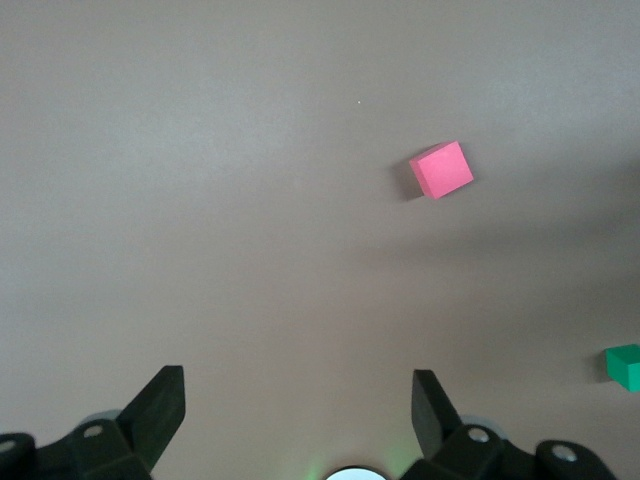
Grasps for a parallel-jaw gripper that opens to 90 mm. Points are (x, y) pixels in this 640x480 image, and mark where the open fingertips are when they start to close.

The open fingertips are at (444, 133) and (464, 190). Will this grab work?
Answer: Yes

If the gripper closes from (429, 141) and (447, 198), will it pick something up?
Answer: Yes

